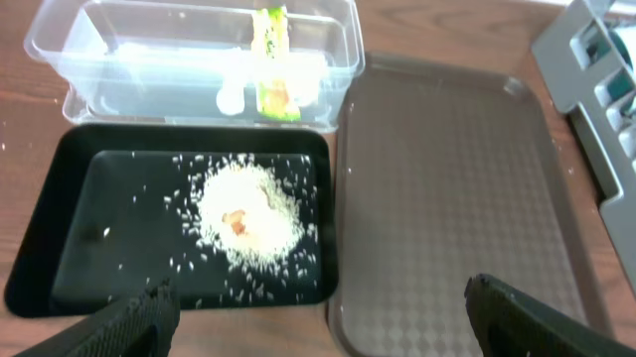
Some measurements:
### Measure the sideways offset of the black tray at (113,173) from the jaws.
A. left by 8.8 inches B. right by 8.8 inches
A.

### Camera-to-black tray at (113,173) range?
A. 13.7 inches B. 27.1 inches
A.

